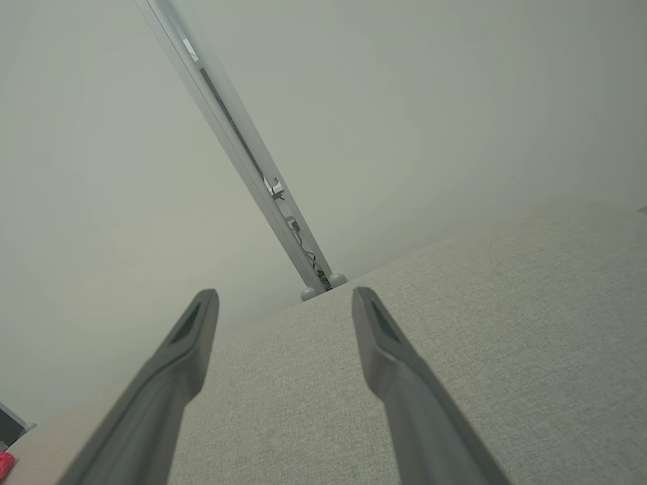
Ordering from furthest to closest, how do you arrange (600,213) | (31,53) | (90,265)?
(90,265) → (31,53) → (600,213)

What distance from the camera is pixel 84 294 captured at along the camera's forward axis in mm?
737

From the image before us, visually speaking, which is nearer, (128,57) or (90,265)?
(128,57)

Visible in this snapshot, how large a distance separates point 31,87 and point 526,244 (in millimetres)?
866

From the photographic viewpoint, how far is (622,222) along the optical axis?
0.362m

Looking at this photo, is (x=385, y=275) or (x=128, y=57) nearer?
(x=385, y=275)

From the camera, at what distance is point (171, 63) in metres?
0.607

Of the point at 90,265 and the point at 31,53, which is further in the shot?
the point at 90,265

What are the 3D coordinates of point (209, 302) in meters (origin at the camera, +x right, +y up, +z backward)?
(-0.034, -0.018, -0.094)

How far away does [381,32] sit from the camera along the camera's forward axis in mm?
622

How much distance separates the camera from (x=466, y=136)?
2.283 feet

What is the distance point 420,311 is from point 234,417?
0.222 m

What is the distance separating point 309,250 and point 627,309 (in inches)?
22.27

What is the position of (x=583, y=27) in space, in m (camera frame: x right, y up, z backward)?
(0.452, 0.375, -0.640)

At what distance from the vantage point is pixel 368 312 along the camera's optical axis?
9.5cm

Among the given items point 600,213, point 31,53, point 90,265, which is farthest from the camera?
point 90,265

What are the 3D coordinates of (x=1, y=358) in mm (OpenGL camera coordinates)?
(-884, -316, -771)

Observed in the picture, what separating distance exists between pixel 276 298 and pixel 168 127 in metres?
0.439

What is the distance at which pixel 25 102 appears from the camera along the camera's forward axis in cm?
59.6

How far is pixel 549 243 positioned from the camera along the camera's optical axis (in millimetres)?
375

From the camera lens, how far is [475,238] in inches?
17.65

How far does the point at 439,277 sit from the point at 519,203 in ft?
1.524

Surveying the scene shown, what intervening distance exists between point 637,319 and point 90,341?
3.307 ft
